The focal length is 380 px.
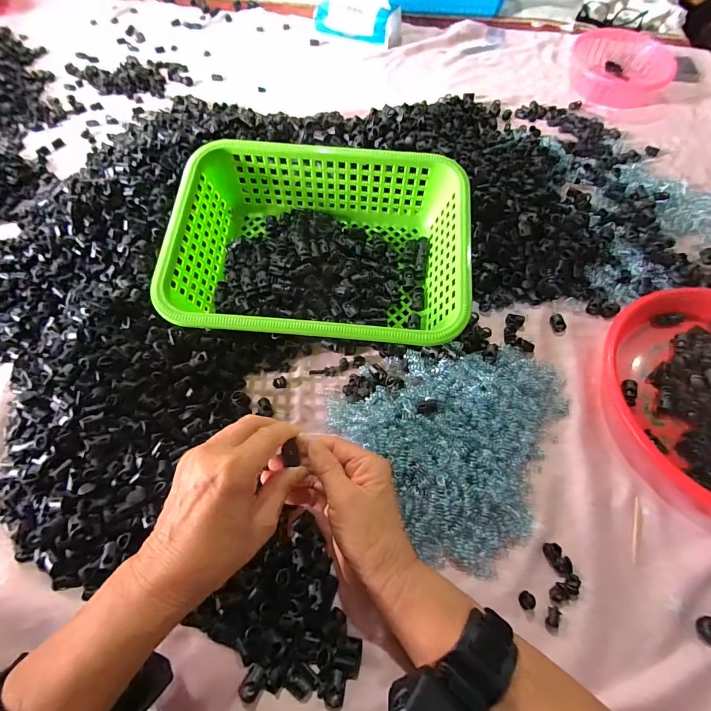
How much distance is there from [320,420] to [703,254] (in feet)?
1.732

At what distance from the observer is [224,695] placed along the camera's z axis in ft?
0.911

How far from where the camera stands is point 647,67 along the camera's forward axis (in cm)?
68.7

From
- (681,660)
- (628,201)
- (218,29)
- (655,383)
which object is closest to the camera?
(681,660)

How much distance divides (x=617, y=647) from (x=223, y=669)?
30.7cm

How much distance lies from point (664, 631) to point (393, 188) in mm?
479

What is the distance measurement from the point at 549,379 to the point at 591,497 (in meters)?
0.118

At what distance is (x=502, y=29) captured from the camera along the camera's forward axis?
0.826 meters

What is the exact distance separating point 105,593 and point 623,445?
1.447ft

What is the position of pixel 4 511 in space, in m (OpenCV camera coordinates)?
(-0.319, 0.142, 0.342)

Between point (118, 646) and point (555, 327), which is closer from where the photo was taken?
point (118, 646)

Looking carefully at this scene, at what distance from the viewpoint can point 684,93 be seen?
0.715 m

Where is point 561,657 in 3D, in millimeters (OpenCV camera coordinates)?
(161, 236, 294)

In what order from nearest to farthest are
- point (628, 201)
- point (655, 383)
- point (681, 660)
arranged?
point (681, 660)
point (655, 383)
point (628, 201)

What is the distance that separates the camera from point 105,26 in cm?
83.2

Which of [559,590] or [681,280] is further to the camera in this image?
[681,280]

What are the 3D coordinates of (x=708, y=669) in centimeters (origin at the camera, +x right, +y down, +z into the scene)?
(26.8, 23.9, 28.6)

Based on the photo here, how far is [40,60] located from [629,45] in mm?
1158

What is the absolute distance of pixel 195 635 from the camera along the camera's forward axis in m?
0.296

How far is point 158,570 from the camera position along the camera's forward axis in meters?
0.228

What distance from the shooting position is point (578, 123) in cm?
62.1

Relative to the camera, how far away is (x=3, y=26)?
33.11 inches

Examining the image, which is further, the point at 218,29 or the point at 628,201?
the point at 218,29
